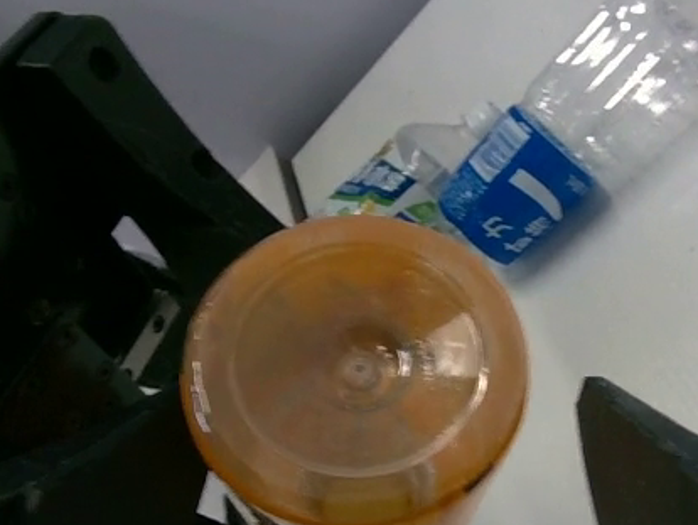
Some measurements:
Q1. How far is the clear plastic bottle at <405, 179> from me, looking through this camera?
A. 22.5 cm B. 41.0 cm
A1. B

